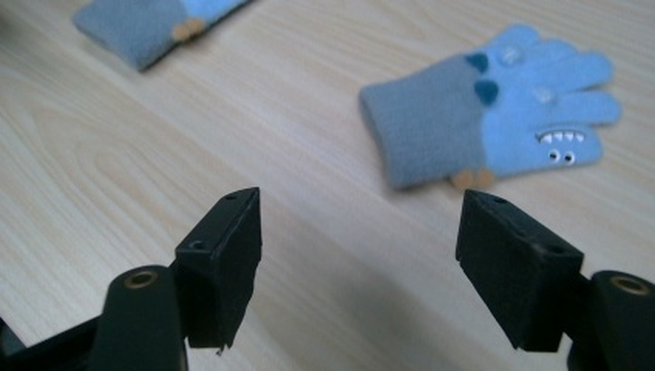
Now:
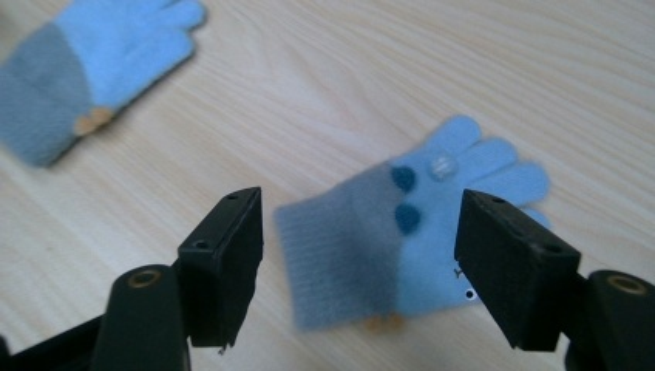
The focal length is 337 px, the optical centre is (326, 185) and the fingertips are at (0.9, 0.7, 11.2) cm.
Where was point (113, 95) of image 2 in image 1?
[205, 10]
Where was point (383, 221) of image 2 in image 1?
[463, 96]
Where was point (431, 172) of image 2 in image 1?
[501, 60]
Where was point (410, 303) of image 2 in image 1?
[497, 161]
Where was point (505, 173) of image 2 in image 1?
[570, 60]
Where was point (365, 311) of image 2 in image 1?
[457, 163]
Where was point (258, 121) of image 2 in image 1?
[334, 35]
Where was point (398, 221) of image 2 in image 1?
[477, 94]
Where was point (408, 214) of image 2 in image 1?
[487, 87]
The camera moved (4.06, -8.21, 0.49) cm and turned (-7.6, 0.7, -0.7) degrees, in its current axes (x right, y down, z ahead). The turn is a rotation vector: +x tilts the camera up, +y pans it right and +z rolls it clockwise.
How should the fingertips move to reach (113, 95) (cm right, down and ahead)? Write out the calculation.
In image 1: (205, 10)
Lens distortion: small
With the camera's turn undone = (205, 10) rotated by (7.6, -0.7, 0.7) degrees = (192, -54)
Parallax in y = -54 - 95 = -149 px
Pixels from centre = -54 - 185 = -239 px
Depth = (focal length * move down - pixels from centre * move ahead) / parallax = (337 * (-8.21) - (-239) * 0.49) / (-149) = (-2766.77 - (-117.11)) / (-149) = -2649.66 / (-149) = 17.8 cm
Right of the camera ~ -11.4 cm
Down from the camera ~ -4.8 cm
From the fingertips = (right, down, depth) - fingertips = (-11.4, -4.8, 17.8) - (0.9, 0.7, 11.2) = (-12.3, -5.5, 6.6) cm
Between the fingers? no
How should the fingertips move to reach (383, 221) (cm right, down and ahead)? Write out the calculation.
In image 1: (463, 96)
Lens distortion: small
With the camera's turn undone = (463, 96) rotated by (7.6, -0.7, 0.7) degrees = (466, 48)
Parallax in y = 48 - 221 = -173 px
Pixels from centre = 48 - 185 = -137 px
Depth = (focal length * move down - pixels from centre * move ahead) / parallax = (337 * (-8.21) - (-137) * 0.49) / (-173) = (-2766.77 - (-67.13)) / (-173) = -2699.64 / (-173) = 15.6 cm
Right of the camera = (x - centre x) * depth / focal length = (383 - 326) * 15.6 / 337 = 2.6 cm
Down from the camera = (y - centre y) * depth / focal length = (221 - 185) * 15.6 / 337 = 1.7 cm
From the fingertips = (right, down, depth) - fingertips = (2.6, 1.7, 15.6) - (0.9, 0.7, 11.2) = (1.7, 1.0, 4.4) cm
Between the fingers? no
